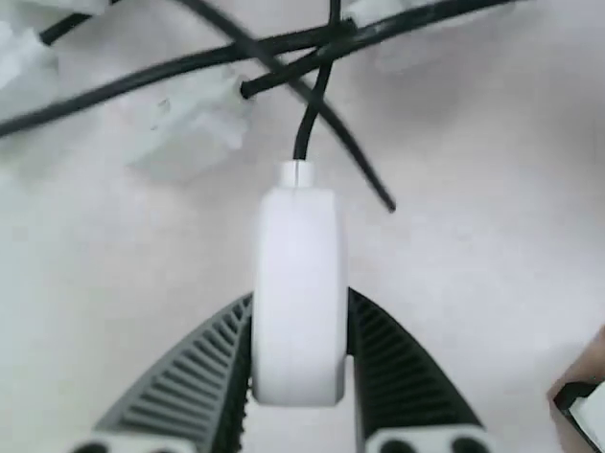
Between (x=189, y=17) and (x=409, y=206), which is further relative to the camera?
(x=409, y=206)

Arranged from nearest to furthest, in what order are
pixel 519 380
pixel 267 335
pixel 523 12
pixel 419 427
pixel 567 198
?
pixel 419 427, pixel 267 335, pixel 523 12, pixel 567 198, pixel 519 380

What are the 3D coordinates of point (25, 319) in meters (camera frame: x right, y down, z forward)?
(-0.148, 0.050, 0.233)

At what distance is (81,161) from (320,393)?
153mm

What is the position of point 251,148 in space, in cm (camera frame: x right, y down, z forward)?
(-2.2, -3.3, 18.7)

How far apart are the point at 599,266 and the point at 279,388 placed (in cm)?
17.2

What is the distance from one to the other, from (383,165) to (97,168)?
0.127 metres

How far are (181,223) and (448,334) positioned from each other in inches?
5.62

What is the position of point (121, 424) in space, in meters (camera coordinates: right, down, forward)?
(-0.033, 0.036, 0.079)

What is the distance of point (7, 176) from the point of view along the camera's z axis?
0.198 m

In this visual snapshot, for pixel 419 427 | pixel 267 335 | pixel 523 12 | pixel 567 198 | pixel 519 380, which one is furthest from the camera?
pixel 519 380

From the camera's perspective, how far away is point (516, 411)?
0.235 metres

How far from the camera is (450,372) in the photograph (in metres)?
0.228

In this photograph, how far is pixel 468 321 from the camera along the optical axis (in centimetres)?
21.5

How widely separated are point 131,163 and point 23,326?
12.0cm

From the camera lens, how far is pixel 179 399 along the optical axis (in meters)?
0.085

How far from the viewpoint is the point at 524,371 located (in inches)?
8.82

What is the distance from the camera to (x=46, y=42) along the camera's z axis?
0.171 meters

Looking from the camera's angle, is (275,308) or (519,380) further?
(519,380)

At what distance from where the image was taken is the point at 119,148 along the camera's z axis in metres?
0.190

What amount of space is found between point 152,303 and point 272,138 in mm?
108

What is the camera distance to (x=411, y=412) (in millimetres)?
82

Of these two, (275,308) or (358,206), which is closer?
(275,308)
